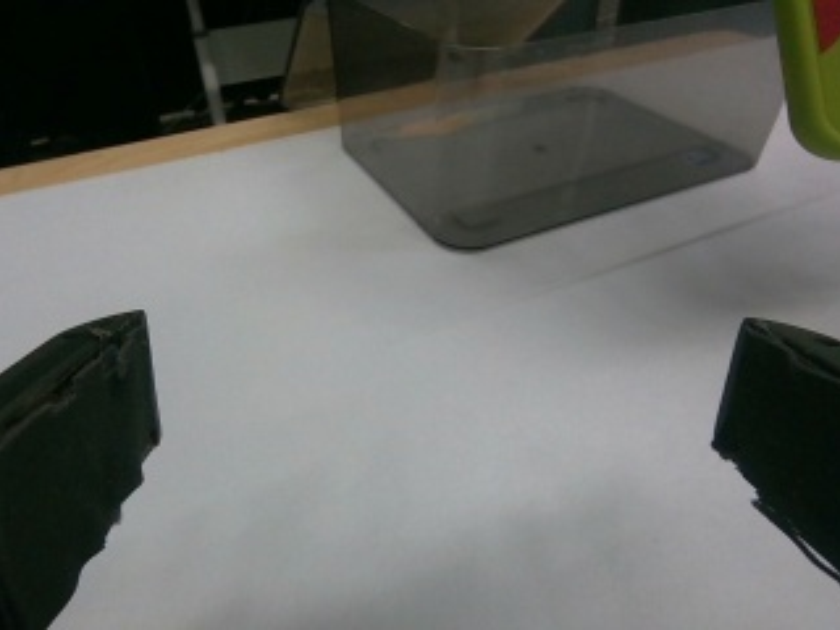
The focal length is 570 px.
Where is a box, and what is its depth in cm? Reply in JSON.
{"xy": [523, 124], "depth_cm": 25.4}
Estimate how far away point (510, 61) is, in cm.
23.2
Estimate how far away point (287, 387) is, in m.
0.226
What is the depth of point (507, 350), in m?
0.237
